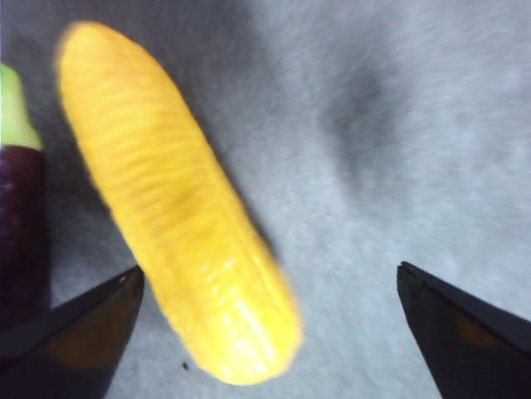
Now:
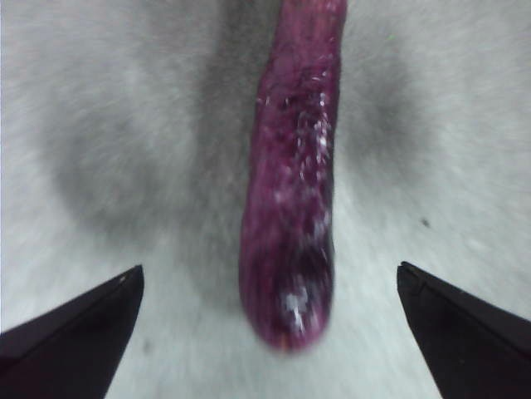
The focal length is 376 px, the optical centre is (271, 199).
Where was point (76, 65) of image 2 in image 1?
out of view
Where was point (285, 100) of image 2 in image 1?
out of view
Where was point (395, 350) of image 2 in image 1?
out of view
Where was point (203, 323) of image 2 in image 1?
out of view
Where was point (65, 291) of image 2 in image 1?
out of view
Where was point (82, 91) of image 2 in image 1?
out of view
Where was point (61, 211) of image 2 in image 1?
out of view
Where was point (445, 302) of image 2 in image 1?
on the gripper
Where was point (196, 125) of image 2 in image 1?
out of view
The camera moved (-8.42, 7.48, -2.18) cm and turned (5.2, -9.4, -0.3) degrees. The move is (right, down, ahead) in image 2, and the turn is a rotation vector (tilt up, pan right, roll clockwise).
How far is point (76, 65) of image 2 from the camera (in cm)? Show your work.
In image 1: out of view, so can't triangulate
Depth by eye ≈ 18.2 cm
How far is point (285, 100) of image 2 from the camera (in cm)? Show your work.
In image 1: out of view, so can't triangulate
Depth by eye ≈ 15.8 cm
